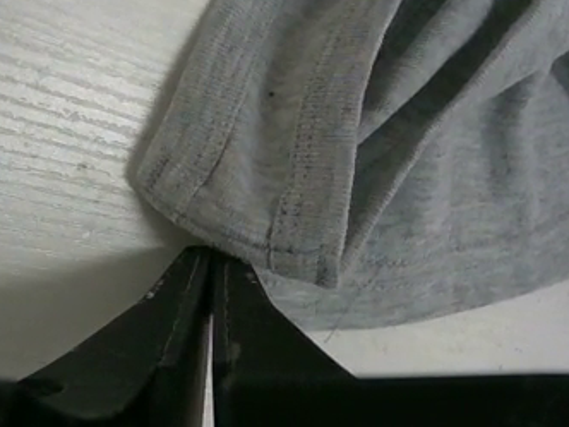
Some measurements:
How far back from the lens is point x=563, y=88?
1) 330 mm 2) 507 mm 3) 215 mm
3

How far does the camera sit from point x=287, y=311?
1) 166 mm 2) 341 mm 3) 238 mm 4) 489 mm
1

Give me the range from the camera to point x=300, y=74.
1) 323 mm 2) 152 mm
2

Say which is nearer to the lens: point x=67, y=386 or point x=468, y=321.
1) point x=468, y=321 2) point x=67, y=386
2

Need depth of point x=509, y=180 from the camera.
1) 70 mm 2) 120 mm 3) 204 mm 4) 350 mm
3

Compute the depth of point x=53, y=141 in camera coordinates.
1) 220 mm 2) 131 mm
2

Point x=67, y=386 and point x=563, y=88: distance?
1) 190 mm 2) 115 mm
1

